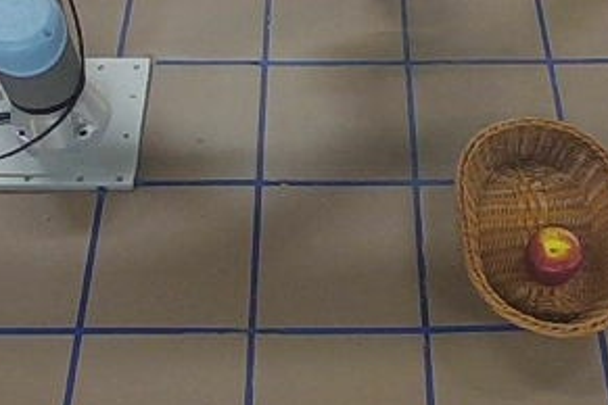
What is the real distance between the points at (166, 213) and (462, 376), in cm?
49.2
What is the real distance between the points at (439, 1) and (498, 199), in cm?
42.7
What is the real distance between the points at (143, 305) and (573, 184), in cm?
65.4
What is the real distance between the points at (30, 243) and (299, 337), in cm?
42.5
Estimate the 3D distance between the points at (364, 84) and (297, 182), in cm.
21.5
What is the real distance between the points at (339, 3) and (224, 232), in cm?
49.5
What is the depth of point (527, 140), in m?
1.173
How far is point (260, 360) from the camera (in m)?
1.042
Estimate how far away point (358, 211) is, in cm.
115.4
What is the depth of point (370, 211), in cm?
115.5
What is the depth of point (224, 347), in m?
1.051
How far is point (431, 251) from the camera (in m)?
1.121
